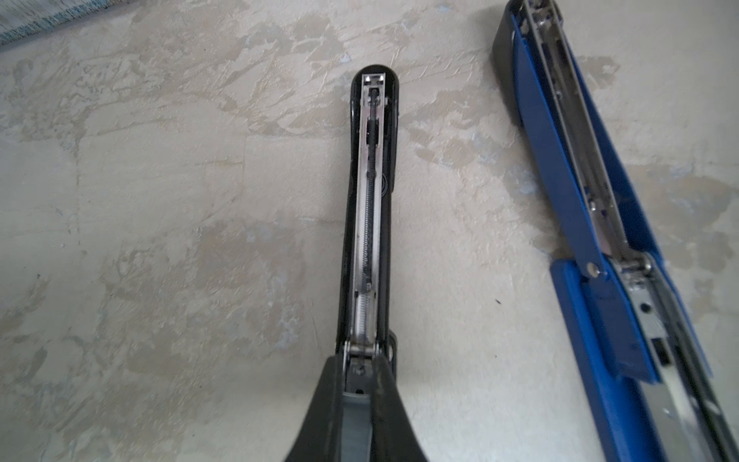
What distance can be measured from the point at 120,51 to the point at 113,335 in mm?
223

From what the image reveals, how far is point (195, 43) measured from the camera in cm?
21.3

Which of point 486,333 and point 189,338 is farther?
point 189,338

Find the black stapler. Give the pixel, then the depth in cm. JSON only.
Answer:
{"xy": [370, 200], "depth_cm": 13.3}

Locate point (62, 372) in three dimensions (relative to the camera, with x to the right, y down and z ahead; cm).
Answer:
(-18.7, 9.0, 16.5)

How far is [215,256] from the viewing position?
6.55 inches

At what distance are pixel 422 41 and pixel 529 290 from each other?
6.42 inches

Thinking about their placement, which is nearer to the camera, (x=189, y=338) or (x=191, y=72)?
(x=189, y=338)

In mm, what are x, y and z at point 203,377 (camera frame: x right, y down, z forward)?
(-88, 84, 150)

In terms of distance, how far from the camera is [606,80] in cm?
15.3

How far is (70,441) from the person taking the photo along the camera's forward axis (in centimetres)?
15.4

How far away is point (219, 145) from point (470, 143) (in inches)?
6.69

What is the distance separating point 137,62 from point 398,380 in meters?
0.304

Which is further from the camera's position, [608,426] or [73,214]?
[73,214]

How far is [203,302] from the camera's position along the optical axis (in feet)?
0.528

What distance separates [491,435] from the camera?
12.3 centimetres

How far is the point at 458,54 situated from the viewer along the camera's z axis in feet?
0.565

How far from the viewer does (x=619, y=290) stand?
0.104m
